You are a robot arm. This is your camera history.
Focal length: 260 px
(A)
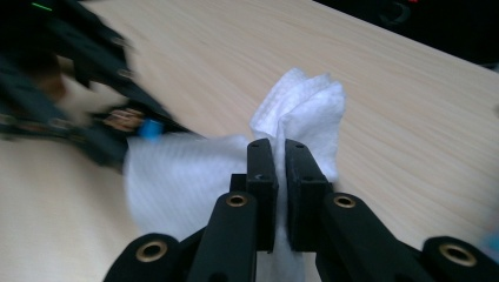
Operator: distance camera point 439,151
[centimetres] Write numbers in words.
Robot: twenty-two centimetres
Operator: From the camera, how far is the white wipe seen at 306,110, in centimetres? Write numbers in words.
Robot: eleven centimetres
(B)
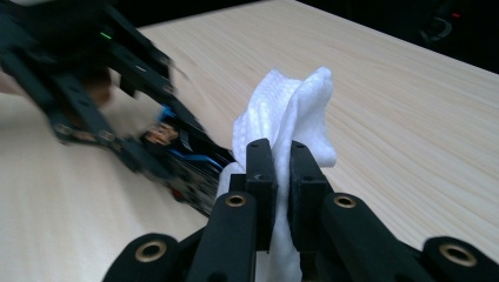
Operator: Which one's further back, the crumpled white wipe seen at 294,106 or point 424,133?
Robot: point 424,133
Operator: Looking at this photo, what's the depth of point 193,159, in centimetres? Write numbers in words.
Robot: sixteen centimetres
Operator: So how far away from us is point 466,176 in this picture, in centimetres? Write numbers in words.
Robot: twenty-one centimetres
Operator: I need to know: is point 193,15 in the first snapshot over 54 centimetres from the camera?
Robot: no
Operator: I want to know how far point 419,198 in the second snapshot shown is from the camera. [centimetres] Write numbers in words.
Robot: twenty centimetres
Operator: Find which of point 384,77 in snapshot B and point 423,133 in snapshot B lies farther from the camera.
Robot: point 384,77 in snapshot B
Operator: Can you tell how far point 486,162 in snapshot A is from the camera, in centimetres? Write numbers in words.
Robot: twenty-two centimetres
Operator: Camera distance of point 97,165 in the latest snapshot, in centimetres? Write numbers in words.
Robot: twenty-two centimetres
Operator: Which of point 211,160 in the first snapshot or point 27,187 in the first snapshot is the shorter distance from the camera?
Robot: point 211,160 in the first snapshot
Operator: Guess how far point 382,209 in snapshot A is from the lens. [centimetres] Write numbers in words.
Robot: eighteen centimetres
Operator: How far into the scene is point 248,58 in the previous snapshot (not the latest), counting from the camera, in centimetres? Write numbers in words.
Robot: thirty-two centimetres
